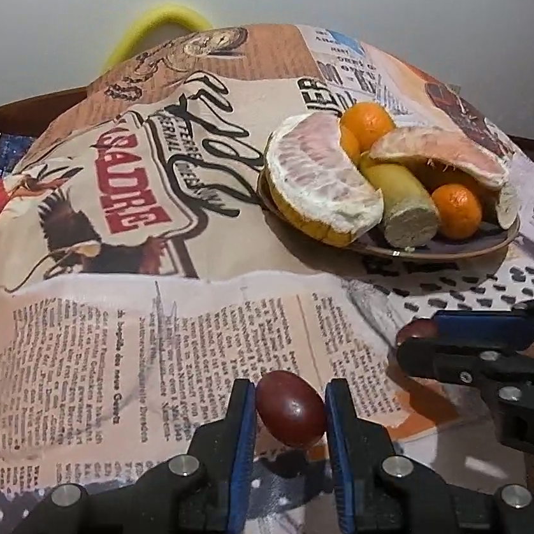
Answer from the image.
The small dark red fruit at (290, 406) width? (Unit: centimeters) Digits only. 1.9
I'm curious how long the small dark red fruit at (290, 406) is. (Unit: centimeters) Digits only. 2.7
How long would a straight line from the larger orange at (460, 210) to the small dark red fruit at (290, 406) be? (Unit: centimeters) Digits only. 17.4
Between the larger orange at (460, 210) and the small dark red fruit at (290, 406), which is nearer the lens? small dark red fruit
